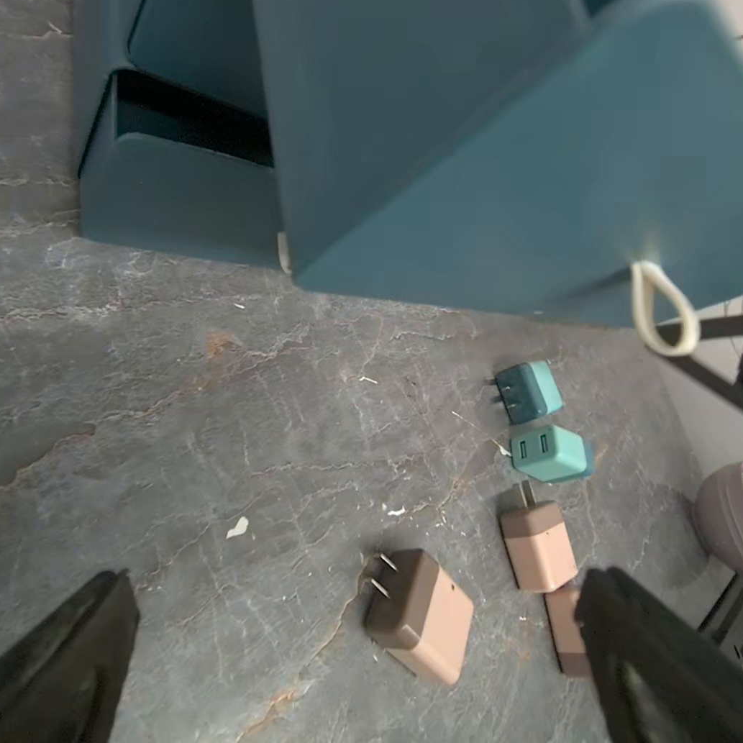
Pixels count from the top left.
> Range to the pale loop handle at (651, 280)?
Around 121 mm
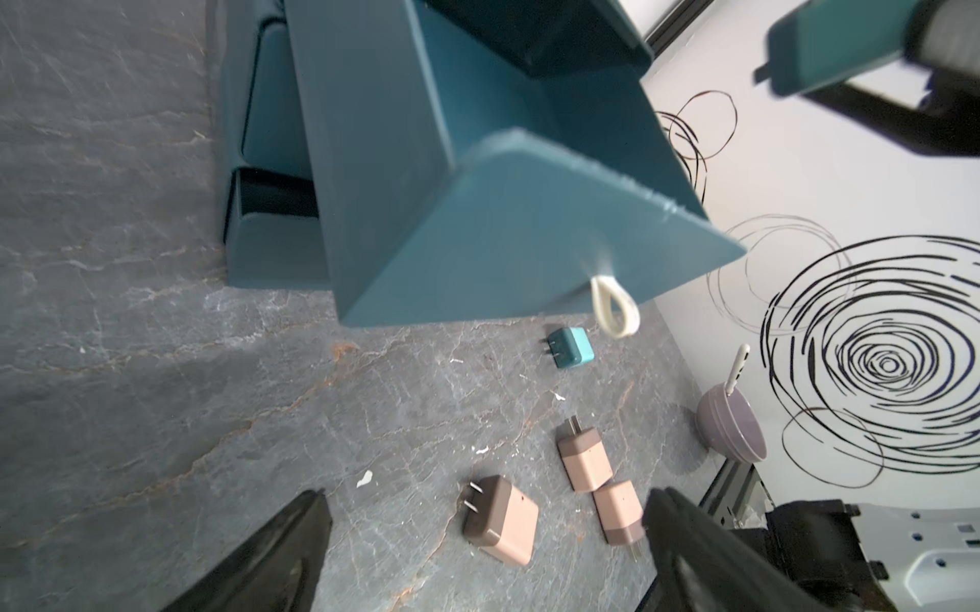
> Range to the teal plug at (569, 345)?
Around 388 mm
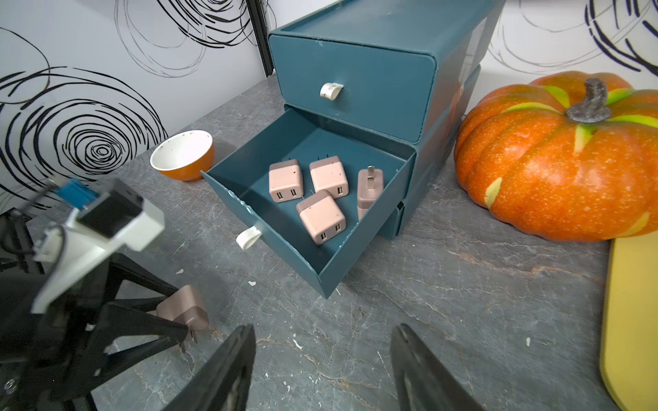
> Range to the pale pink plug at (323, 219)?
Around 243 mm
